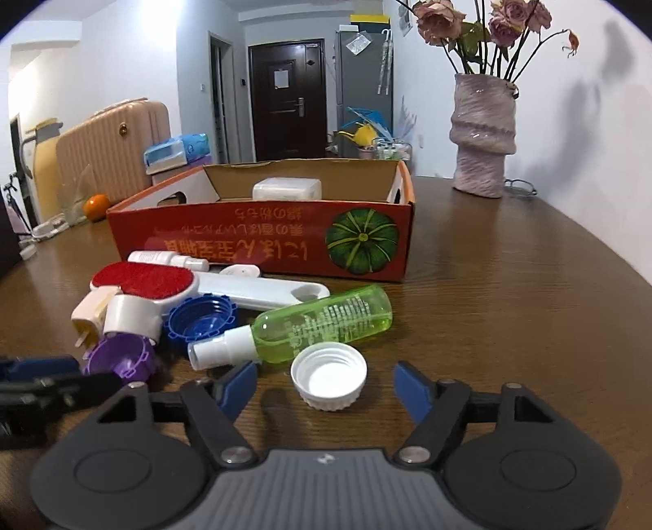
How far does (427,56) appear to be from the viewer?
130.4 cm

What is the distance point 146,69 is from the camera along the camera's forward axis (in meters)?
1.882

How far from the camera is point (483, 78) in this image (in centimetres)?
37.8

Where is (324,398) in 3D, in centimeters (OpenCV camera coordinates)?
(-0.2, 5.3, 14.9)

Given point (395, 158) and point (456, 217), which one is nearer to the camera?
point (456, 217)

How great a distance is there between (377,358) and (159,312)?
6.00 inches

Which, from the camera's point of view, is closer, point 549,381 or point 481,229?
point 549,381

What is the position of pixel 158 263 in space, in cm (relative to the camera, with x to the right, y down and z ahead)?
(-16.5, -3.0, 26.2)

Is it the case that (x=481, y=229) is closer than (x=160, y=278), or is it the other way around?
(x=160, y=278)

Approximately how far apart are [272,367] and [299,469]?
138mm

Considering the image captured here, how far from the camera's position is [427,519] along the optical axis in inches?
1.48

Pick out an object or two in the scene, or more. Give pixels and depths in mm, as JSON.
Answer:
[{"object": "red carton", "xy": [261, 241], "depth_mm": 263}, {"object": "lint brush", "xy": [142, 281], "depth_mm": 225}, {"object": "bench", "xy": [509, 306], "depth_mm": 230}, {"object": "green spray bottle", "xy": [321, 321], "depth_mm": 182}, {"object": "white cap", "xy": [329, 374], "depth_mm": 165}]

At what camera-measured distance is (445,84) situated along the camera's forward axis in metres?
1.127

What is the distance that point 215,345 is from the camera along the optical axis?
0.169 m

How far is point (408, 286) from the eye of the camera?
259mm

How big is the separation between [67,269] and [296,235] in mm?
365

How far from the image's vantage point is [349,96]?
2.518 metres

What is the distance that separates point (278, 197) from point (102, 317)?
0.954ft
